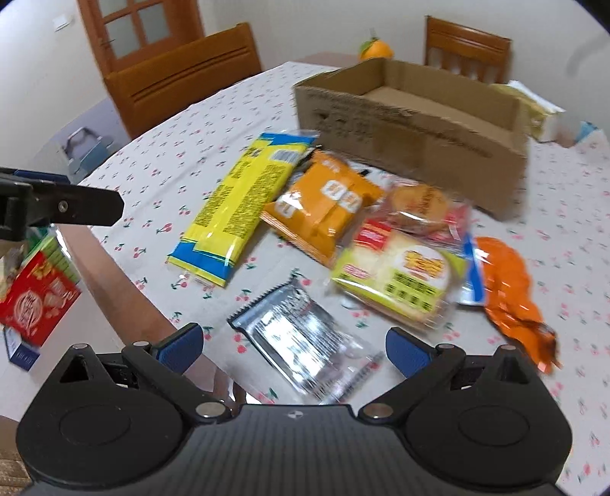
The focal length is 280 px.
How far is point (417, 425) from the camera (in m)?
0.048
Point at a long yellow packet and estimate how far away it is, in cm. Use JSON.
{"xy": [208, 250], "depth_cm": 22.3}
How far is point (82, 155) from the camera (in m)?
1.204
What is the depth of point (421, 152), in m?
0.235
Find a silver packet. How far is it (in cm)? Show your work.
Pixel: (325, 362)
Endpoints: (276, 368), (331, 316)
Size in pixels = √((331 − 276)² + (368 − 316)²) = 76 px
True size ≈ 4.9 cm
Depth = focal length × true size / size in pixels = 280 × 4.9 / 76 = 18.1 cm
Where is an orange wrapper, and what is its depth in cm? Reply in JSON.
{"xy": [509, 307], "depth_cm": 15.6}
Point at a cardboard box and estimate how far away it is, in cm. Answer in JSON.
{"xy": [435, 126], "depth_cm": 20.7}
